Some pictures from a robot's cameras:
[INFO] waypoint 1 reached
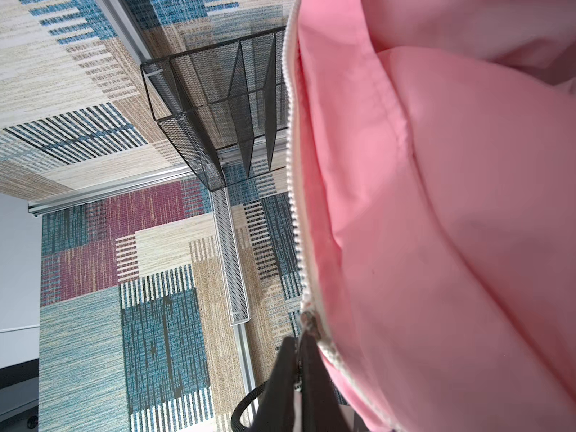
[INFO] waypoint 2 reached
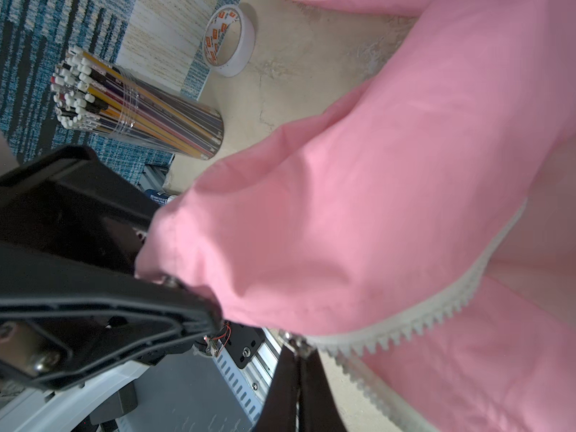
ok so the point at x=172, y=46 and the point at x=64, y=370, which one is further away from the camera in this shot The point at x=172, y=46 is the farther one.
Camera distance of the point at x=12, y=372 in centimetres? Maybe 9.4 centimeters.
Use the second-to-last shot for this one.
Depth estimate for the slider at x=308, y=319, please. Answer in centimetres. About 9.7 centimeters from the camera.
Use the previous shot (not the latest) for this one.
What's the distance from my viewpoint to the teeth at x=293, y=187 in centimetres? The camera is 11.2 centimeters from the teeth at x=293, y=187.
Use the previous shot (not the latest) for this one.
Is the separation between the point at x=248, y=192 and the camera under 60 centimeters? No
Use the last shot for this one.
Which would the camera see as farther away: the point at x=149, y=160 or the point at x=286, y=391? Farther: the point at x=149, y=160
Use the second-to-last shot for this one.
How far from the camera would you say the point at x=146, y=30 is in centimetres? It's roughly 44.8 centimeters from the lens.
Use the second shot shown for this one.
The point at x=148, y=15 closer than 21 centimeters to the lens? No
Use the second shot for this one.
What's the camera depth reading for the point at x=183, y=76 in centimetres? Roughly 46.8 centimeters.
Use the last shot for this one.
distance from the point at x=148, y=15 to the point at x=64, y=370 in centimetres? 46.2 centimeters
